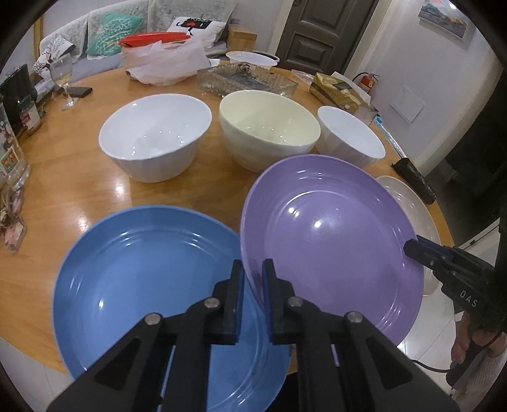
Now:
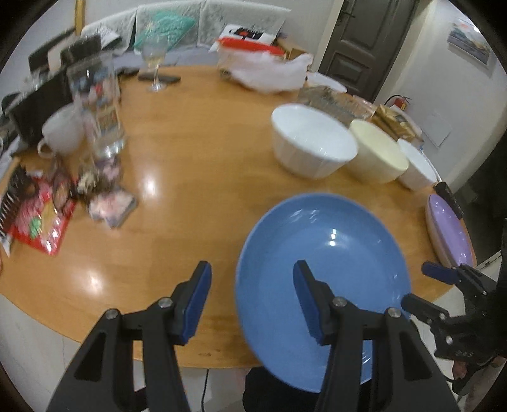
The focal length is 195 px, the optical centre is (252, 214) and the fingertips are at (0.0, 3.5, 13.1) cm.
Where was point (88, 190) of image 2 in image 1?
[2, 224]
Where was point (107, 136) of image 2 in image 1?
[13, 173]
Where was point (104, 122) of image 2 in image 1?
[6, 163]
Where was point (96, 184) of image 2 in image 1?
[6, 218]
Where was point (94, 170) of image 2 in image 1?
[6, 205]
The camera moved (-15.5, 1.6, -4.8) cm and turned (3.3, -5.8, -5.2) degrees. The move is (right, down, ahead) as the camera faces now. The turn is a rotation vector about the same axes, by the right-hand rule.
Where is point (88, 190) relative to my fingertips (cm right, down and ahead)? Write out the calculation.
Match in image 1: (2, 224)
Lens distortion: too large to triangulate
Depth by eye ≈ 17.0 cm
Right of the camera ≈ -19.7 cm
Down from the camera ≈ -2.8 cm
Offset = (right, down, depth) − fingertips = (-19.7, -2.8, 17.0) − (0.0, 3.5, 13.1) = (-19.7, -6.3, 3.9) cm
Is that point where the fingertips would close? no
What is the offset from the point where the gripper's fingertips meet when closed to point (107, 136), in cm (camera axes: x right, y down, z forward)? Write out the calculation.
Match in image 1: (13, 173)
Lens distortion: too large to triangulate
Depth by eye ≈ 19.0 cm
Right of the camera ≈ -19.4 cm
Down from the camera ≈ -10.4 cm
Offset = (right, down, depth) − fingertips = (-19.4, -10.4, 19.0) − (0.0, 3.5, 13.1) = (-19.4, -13.9, 5.9) cm
Is that point where the fingertips would close? no
